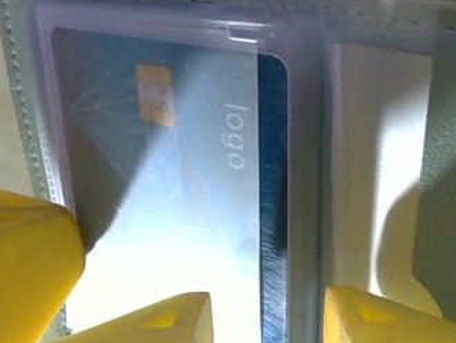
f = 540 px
Right or left: which way to slide the gripper toward the blue credit card near (x=187, y=173)?
Left.
Homework: given the wrist camera view, must the robot's hand move up or down to point directly at the blue credit card near (x=187, y=173)?
Up.
How far does the hand have to reach forward to get level with the blue credit card near (x=187, y=173) in centimeters?
Approx. 1.4cm.
